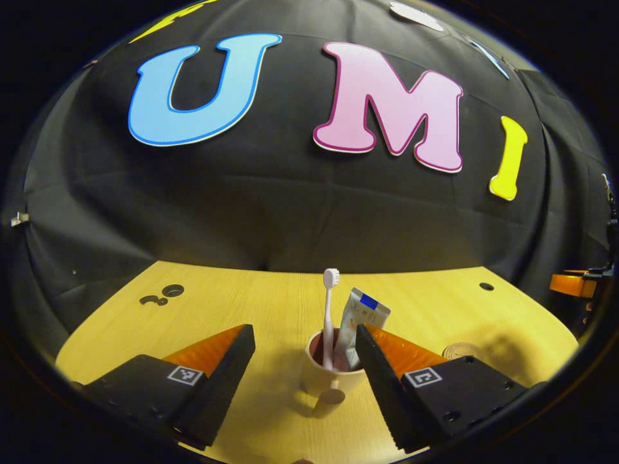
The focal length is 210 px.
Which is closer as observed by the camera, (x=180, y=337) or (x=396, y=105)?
(x=180, y=337)

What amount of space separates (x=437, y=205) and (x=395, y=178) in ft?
0.455

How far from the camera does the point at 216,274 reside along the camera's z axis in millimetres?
437

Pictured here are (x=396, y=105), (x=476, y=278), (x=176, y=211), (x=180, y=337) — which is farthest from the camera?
(x=476, y=278)

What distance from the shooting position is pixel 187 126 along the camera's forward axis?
27.4 centimetres

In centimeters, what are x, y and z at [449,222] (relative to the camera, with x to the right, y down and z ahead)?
(34.5, -2.9, 42.8)

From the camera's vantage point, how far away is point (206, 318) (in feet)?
0.947

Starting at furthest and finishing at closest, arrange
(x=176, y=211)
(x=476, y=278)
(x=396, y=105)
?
1. (x=476, y=278)
2. (x=176, y=211)
3. (x=396, y=105)

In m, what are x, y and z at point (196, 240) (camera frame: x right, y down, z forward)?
(-0.245, 0.018, 0.400)

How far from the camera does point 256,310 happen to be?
13.14 inches

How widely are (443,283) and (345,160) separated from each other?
0.441 m

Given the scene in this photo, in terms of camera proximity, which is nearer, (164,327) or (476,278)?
(164,327)

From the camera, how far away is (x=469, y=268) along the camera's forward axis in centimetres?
54.7

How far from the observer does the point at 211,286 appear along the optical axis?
1.276 feet

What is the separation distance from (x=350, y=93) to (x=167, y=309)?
1.782 ft

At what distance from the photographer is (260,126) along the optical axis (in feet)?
0.990

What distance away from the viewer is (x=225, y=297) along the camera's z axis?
35.9 centimetres

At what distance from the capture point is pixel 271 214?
1.269 feet

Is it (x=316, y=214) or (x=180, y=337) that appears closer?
(x=180, y=337)

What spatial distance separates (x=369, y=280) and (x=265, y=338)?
30.5cm

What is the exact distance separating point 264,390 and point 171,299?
0.882 ft

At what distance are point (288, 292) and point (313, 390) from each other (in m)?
0.258

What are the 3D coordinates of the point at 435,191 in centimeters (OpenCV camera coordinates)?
(27.6, -10.4, 38.5)
